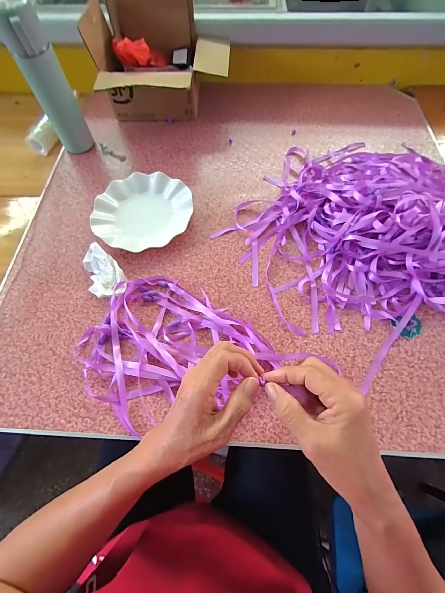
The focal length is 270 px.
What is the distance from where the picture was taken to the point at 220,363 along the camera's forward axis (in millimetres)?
267

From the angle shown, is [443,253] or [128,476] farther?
[443,253]

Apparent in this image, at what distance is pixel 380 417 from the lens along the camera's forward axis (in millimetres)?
375

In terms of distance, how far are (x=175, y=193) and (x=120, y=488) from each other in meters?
0.464

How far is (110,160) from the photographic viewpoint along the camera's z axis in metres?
0.584

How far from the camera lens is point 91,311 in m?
0.441

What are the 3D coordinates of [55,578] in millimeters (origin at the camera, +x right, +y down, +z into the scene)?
(-163, 275, 269)

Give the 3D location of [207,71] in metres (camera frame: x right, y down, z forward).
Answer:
(-0.033, -0.472, 0.561)

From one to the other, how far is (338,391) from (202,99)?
72.2 cm

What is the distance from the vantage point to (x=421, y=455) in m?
0.354

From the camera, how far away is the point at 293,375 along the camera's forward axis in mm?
265

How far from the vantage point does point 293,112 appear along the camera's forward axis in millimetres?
658

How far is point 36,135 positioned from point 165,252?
1.379 ft

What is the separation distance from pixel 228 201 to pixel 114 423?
1.406 feet

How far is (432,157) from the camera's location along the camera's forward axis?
23.54 inches

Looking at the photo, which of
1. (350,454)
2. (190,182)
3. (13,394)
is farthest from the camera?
(190,182)

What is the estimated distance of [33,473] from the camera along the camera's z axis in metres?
1.018

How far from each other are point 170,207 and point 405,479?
118.7cm

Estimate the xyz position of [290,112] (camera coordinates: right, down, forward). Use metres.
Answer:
(0.165, -0.448, 0.658)

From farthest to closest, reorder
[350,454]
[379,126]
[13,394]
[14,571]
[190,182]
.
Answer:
[379,126] > [190,182] > [13,394] > [14,571] > [350,454]

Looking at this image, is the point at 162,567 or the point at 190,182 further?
the point at 190,182

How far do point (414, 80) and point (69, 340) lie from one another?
3.233ft

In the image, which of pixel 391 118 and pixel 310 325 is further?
pixel 391 118
